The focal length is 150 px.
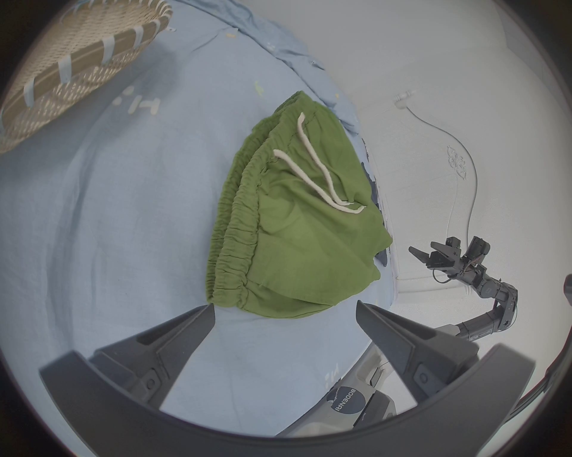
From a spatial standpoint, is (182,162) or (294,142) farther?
(294,142)

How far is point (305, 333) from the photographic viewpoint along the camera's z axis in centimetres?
18.7

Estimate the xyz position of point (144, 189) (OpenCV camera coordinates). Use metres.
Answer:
(-0.112, -0.031, 0.094)

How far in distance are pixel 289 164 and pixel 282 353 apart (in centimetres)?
21.9

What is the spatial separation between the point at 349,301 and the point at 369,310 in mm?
260

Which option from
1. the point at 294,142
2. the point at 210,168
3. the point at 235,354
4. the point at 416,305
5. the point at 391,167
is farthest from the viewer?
the point at 391,167

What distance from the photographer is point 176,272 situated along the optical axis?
0.339 ft

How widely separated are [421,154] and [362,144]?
0.397m

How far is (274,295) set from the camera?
5.78 inches

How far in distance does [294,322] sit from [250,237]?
12.7 centimetres

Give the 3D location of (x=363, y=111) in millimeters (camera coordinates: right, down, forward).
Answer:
(663, -998, 1032)

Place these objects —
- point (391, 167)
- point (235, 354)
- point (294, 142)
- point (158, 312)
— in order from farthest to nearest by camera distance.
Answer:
point (391, 167), point (294, 142), point (235, 354), point (158, 312)

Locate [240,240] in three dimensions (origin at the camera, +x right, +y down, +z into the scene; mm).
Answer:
(-36, 9, 122)

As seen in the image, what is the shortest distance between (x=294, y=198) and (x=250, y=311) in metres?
0.136

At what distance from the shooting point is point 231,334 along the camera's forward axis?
120 mm

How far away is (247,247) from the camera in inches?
5.00

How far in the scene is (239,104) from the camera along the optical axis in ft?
0.611

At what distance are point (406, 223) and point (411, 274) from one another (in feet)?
0.964

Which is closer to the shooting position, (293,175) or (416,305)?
(293,175)

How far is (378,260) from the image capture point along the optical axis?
544 mm

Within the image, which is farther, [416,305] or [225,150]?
[416,305]

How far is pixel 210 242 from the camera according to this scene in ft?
0.424

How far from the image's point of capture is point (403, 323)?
5.5 centimetres
